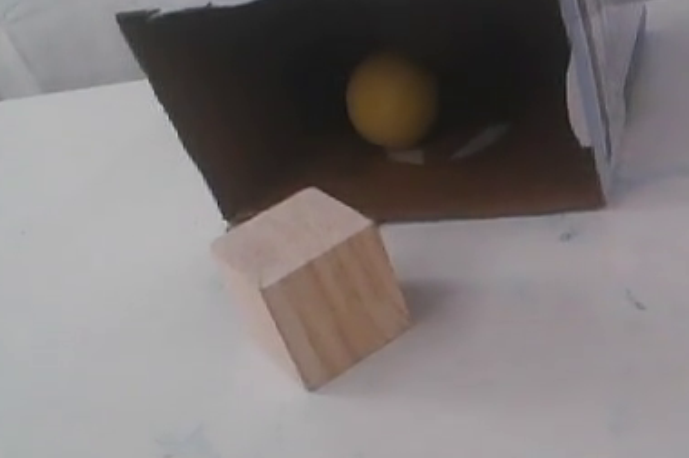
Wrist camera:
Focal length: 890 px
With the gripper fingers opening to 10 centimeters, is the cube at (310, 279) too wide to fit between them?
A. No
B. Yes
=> A. No
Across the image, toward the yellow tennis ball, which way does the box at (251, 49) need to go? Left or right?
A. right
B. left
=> A. right
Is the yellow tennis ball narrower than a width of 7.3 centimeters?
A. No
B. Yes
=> B. Yes
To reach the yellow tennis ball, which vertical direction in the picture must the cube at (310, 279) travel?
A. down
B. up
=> B. up
